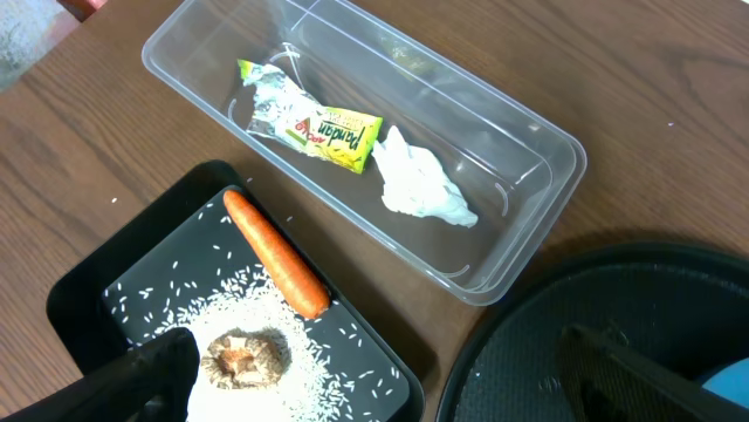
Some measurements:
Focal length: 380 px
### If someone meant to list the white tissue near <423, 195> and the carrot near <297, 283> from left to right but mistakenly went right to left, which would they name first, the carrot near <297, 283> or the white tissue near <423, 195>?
the white tissue

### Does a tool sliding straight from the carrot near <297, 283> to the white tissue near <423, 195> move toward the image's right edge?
yes

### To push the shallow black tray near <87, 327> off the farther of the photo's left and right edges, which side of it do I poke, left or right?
left

